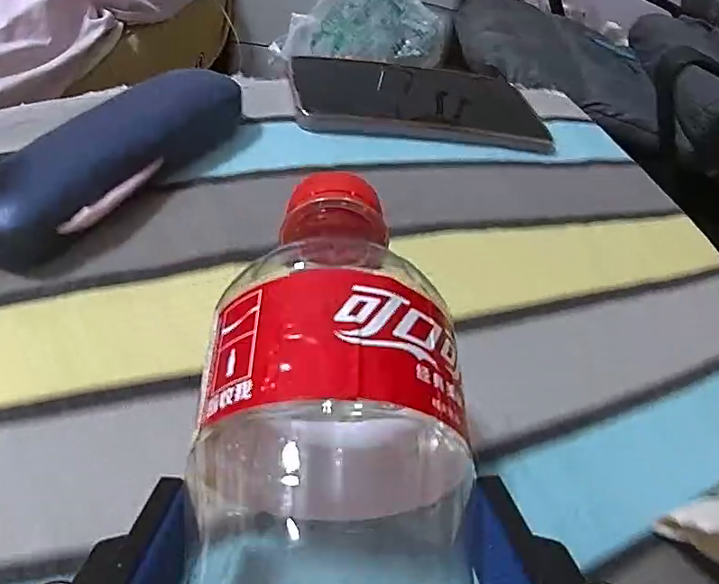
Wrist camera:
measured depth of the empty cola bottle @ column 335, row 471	8.8 cm
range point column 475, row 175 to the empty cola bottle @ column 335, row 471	22.1 cm
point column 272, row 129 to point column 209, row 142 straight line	3.9 cm
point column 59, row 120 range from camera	24.7 cm
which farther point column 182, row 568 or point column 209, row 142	point column 209, row 142
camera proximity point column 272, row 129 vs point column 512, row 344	point column 512, row 344
